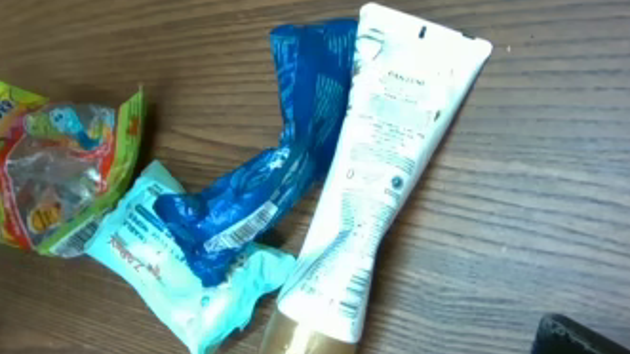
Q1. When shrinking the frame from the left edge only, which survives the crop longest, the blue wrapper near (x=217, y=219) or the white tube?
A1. The white tube

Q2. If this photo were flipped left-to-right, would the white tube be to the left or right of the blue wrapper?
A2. Left

